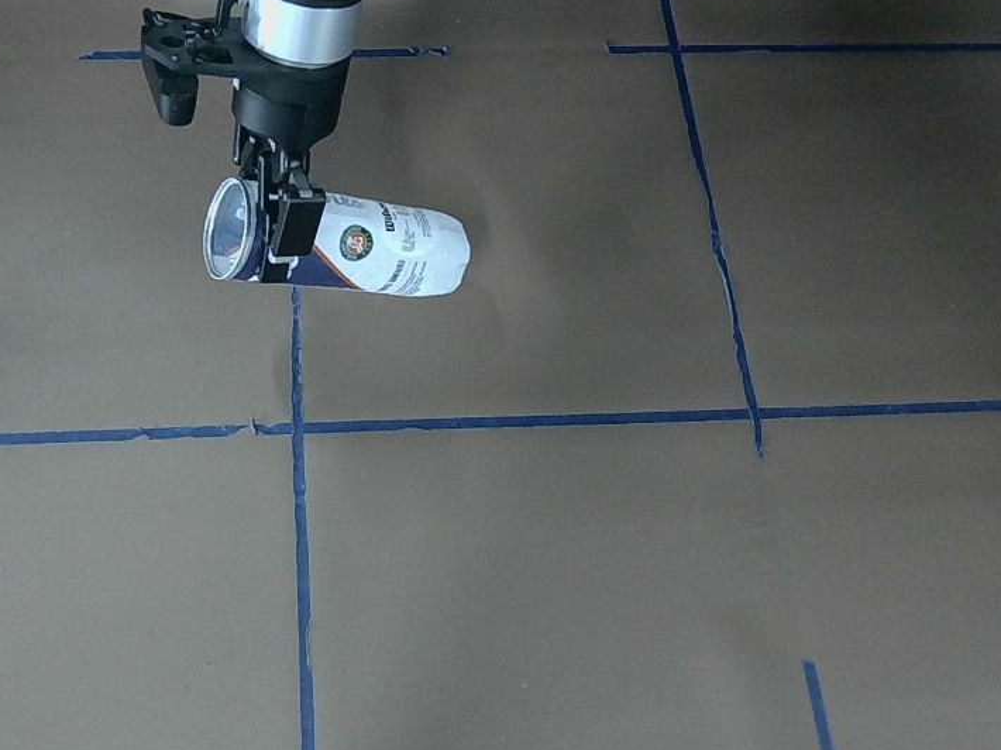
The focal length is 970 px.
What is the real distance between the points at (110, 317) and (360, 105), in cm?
32.3
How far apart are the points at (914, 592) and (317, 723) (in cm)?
49.9
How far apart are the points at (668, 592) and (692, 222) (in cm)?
35.3
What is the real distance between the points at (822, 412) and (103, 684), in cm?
64.6
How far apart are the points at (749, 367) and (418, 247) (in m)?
0.336
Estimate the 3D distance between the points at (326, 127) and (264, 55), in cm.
6.8
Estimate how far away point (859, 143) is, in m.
0.981
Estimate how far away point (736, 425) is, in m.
0.851
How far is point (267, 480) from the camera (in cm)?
81.4
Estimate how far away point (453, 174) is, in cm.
94.8
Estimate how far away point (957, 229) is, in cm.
95.4
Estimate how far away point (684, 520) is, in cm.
81.6
